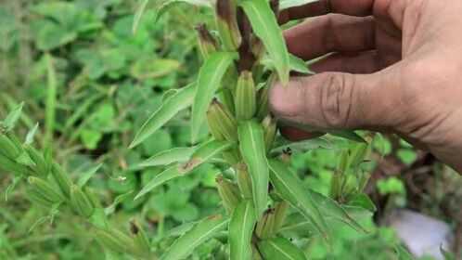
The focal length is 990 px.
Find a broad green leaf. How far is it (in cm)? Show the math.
Position in the image: (255, 162)
Endpoints: (249, 121), (262, 214)
Span in the image = sqrt((262 - 249)**2 + (214 - 121)**2) = 94 px
True span ~ 3.8 cm
Distance from the camera = focal length * true span / span in the image = 990 * 3.8 / 94 = 40.0 cm
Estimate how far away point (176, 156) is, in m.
0.454
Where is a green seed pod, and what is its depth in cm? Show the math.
Position in the image: (245, 97)
Endpoints: (244, 120), (246, 71)
Span in the image = sqrt((246 - 244)**2 + (120 - 71)**2) = 49 px
True span ~ 2.0 cm
Distance from the camera = focal length * true span / span in the image = 990 * 2.0 / 49 = 40.4 cm
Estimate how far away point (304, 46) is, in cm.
52.5
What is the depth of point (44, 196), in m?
0.475
